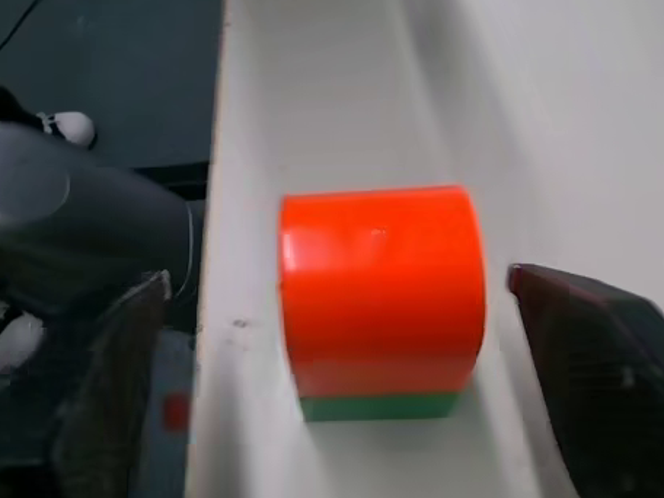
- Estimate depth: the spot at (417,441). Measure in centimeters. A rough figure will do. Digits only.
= 12
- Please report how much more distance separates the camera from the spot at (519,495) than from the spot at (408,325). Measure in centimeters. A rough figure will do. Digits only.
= 3
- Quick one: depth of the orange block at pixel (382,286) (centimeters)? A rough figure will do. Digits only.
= 9
